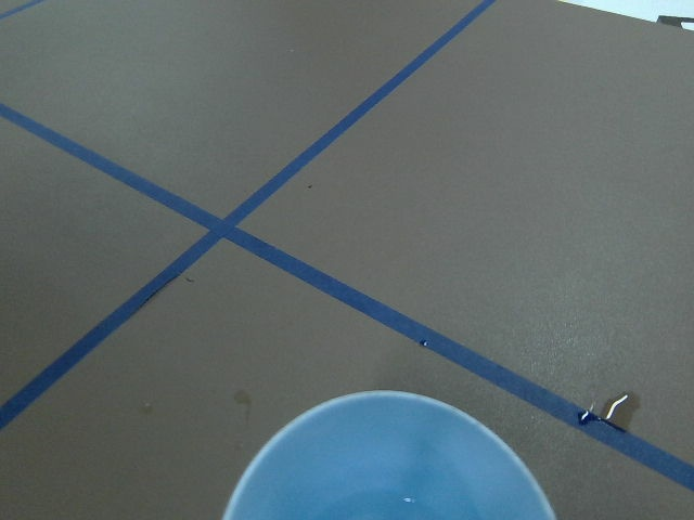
I need to know which of pixel (x=603, y=495) and pixel (x=681, y=307) is farther from the camera.
=> pixel (x=681, y=307)
I need to know which of pixel (x=473, y=317) and pixel (x=680, y=73) is farther from the camera.
=> pixel (x=680, y=73)
I need to know which of pixel (x=642, y=348) and pixel (x=87, y=284) is farther from the camera.
=> pixel (x=87, y=284)
Say the depth of pixel (x=135, y=251). Give it in cm.
=> about 28.3 centimeters
